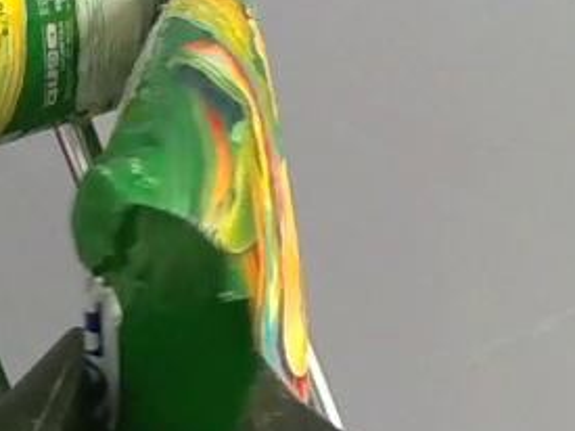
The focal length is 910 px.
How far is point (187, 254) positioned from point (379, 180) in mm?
288

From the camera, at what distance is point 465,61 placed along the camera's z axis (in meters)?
0.36

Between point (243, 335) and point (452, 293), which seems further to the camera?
point (452, 293)

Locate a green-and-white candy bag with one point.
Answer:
(214, 199)

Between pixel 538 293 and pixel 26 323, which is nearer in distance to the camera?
pixel 538 293

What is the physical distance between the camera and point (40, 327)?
1.567ft

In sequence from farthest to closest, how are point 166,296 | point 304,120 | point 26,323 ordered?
point 26,323 > point 304,120 > point 166,296

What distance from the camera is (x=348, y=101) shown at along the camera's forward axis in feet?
1.25

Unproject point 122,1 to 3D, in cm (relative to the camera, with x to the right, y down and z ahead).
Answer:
(-3.8, -4.9, 20.4)

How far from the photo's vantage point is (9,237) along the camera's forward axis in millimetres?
472

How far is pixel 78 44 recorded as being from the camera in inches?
7.36

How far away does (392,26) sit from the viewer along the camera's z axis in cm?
36.9

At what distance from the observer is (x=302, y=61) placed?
1.269 feet

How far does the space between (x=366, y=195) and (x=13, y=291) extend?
0.21 metres

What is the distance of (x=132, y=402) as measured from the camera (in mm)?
107

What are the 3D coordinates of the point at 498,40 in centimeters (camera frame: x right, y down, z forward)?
(7.8, -6.5, 35.5)

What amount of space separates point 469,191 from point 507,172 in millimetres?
16
